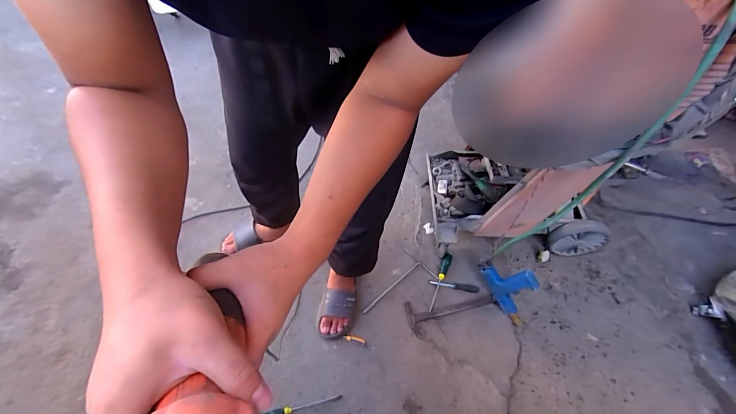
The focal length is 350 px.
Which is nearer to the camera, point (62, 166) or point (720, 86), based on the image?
point (720, 86)

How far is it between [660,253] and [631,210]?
21.7 cm

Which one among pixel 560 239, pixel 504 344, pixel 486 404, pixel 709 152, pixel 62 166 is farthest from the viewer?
pixel 709 152

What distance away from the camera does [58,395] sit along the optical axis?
0.950 meters

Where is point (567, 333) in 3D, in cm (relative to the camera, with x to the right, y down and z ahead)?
(65.5, 41.5, 113.5)

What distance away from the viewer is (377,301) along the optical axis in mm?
1149

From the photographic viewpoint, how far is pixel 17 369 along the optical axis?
974 mm

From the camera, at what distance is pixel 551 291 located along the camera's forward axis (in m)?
1.223

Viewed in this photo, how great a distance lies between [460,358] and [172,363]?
1.021 m

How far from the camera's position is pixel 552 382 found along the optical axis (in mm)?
1052

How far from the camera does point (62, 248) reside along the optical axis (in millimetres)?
1195

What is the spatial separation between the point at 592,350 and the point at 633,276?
1.166ft

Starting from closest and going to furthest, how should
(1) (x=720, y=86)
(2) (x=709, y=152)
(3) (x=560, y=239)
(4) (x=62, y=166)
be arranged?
(1) (x=720, y=86)
(3) (x=560, y=239)
(4) (x=62, y=166)
(2) (x=709, y=152)

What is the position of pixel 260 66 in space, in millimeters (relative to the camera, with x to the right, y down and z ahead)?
(-179, -234, 575)

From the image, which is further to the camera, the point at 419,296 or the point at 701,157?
the point at 701,157

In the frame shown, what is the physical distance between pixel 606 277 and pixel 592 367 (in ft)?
1.100

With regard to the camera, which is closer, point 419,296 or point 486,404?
point 486,404

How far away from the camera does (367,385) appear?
100.2 cm

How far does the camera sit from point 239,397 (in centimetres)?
21.1

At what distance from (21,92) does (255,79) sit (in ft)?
5.764

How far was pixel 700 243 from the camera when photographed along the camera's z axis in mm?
1368

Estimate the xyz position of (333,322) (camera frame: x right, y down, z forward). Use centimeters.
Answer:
(-10.5, 35.6, 106.6)

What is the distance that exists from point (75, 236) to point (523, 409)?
1.569 meters
